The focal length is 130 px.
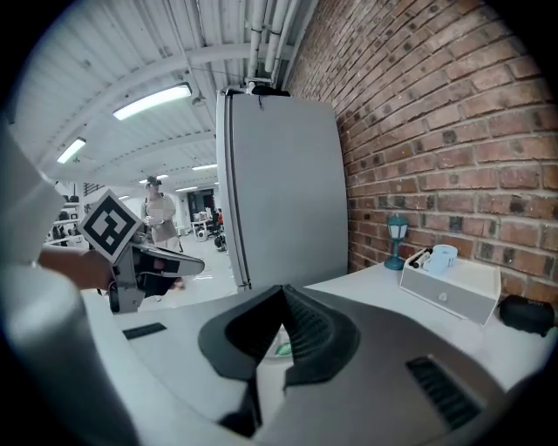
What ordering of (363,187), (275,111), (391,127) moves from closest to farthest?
(391,127) < (275,111) < (363,187)

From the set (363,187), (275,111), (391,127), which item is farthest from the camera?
(363,187)

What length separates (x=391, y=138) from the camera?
13.81 inches

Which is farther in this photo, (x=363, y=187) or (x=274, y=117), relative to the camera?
(x=363, y=187)

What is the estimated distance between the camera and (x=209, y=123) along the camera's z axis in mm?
2153

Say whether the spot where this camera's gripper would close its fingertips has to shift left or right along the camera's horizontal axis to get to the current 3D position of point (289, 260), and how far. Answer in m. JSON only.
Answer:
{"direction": "right", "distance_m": 0.032}

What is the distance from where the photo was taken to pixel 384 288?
287mm

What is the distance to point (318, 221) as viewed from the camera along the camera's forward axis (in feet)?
1.825

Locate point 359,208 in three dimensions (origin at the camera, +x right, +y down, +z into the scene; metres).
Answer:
(0.373, -0.062, 0.592)

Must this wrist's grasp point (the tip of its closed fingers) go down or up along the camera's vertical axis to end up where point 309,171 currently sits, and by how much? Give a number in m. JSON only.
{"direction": "up", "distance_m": 0.262}

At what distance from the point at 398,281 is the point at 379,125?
56.2 cm

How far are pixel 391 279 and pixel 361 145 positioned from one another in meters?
0.555

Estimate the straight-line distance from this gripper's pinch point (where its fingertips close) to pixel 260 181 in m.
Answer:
0.436

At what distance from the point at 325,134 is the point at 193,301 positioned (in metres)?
2.001

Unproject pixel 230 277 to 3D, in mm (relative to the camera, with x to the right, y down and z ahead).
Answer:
(-809, 868, 1878)

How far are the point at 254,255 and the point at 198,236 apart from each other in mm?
3759

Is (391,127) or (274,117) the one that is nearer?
(391,127)

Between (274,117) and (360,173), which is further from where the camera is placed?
(360,173)

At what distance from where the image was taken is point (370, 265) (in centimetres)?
54.4

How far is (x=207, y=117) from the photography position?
1953 millimetres

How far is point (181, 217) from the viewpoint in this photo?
300.1cm

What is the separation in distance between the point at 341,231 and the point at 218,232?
11.209 ft

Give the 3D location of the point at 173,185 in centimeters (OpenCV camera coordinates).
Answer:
(-290.6, -95.9, 285.1)

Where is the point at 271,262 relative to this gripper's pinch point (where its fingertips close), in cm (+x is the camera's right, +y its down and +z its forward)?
(-4.0, 11.5, 41.8)

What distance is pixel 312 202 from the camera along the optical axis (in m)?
0.541

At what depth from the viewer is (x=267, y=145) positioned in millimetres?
475

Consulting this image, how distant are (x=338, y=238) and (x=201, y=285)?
6.434 ft
